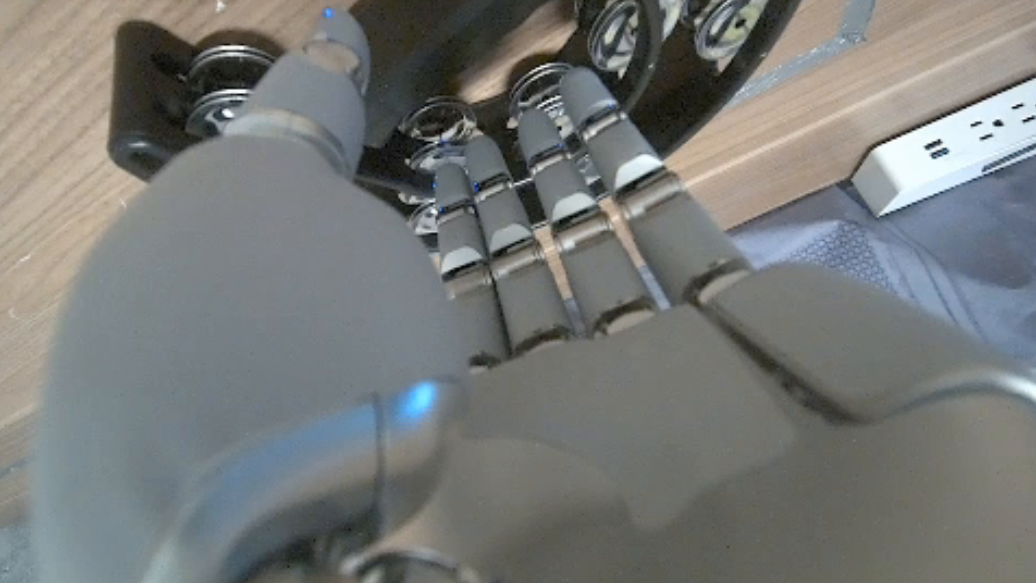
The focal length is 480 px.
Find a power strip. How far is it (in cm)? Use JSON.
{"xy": [1006, 127], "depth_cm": 40.5}
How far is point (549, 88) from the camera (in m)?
0.212
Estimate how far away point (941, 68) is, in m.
0.350
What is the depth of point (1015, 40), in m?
0.347
